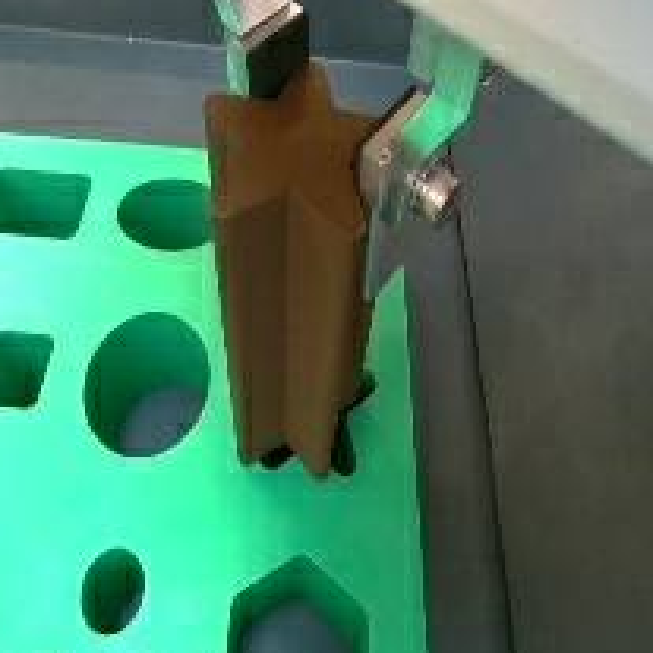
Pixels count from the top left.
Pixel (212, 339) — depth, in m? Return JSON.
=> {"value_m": 0.214}
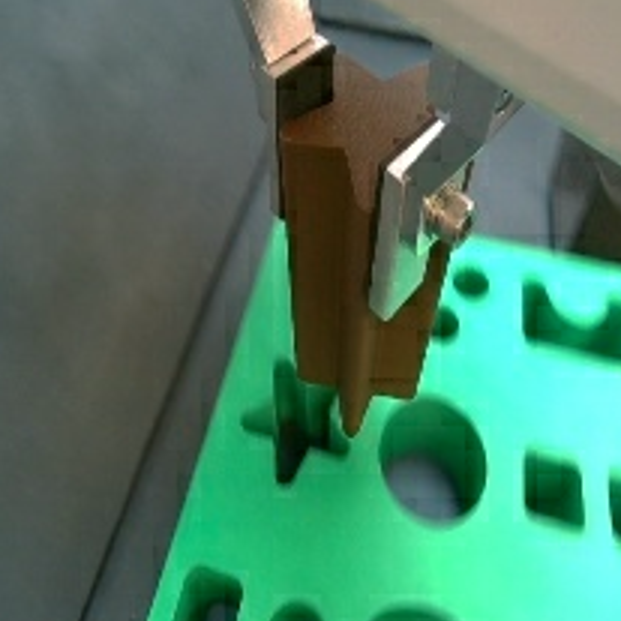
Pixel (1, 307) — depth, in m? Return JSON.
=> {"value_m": 0.238}
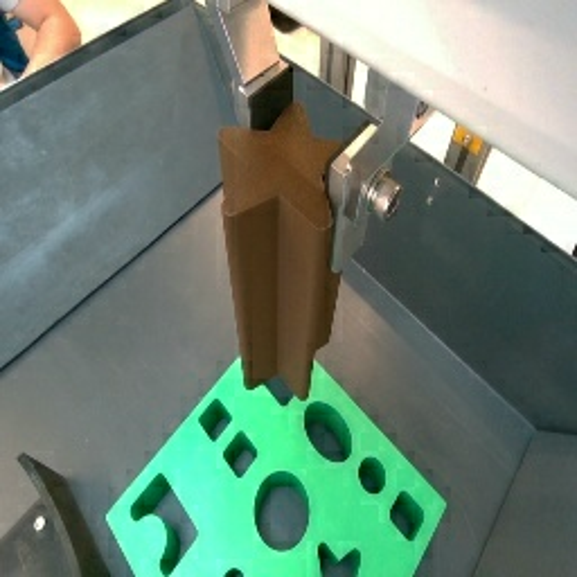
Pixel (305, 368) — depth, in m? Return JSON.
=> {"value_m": 0.158}
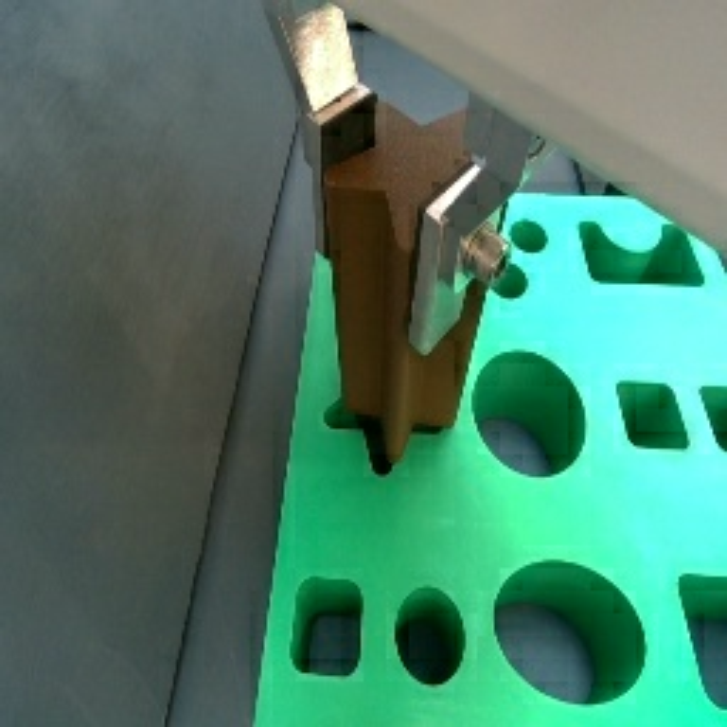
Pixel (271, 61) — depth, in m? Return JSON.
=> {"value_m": 0.397}
